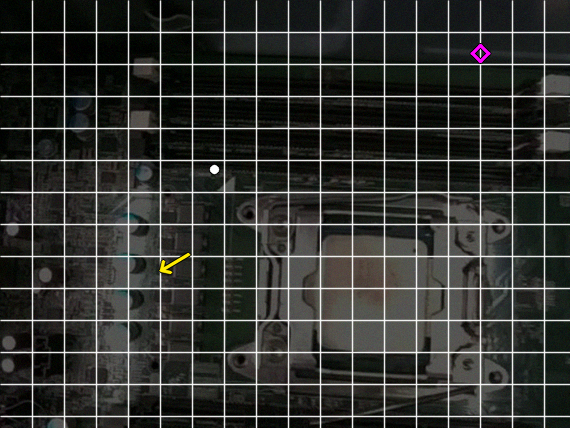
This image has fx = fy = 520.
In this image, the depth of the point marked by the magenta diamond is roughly 8.0 inches.
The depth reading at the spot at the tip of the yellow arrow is 7.6 inches.
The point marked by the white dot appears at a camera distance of 7.8 inches.
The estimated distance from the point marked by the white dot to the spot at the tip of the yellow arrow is 1.7 inches.
